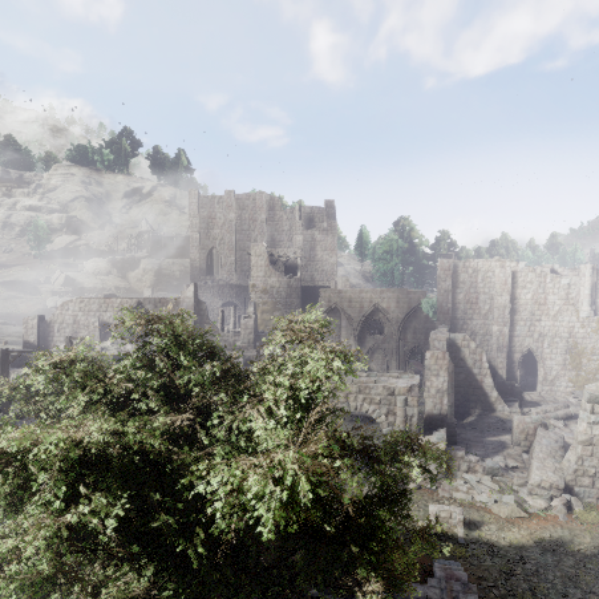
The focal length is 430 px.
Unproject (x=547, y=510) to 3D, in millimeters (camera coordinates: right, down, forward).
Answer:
(10604, 9022, 16773)

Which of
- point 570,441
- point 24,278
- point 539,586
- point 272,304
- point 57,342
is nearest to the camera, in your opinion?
point 539,586

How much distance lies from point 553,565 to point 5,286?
82651 mm

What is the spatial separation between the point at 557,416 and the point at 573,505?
12.5m

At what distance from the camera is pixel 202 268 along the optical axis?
6150cm

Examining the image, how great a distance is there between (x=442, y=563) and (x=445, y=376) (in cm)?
1200

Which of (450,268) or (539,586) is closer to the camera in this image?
(539,586)

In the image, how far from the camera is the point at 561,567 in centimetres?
1296

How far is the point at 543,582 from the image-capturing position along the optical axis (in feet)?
40.3

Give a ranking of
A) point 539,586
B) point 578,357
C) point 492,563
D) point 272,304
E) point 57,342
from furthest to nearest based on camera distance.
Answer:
point 272,304
point 57,342
point 578,357
point 492,563
point 539,586

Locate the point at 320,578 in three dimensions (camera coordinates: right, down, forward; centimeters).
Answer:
(39, 486, 717)

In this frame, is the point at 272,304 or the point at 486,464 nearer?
the point at 486,464

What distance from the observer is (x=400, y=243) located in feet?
250

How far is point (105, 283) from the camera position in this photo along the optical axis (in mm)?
79211

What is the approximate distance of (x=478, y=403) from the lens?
92.6 ft

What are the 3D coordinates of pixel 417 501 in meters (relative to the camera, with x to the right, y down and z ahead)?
(5.37, 9.12, 18.30)

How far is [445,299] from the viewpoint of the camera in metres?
38.1

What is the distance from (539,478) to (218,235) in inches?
2033

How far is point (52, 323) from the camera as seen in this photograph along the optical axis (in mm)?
41854

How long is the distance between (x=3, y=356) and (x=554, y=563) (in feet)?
89.7

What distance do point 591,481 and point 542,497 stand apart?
238 centimetres

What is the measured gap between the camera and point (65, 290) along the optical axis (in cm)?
7435

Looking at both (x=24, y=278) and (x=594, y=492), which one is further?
(x=24, y=278)
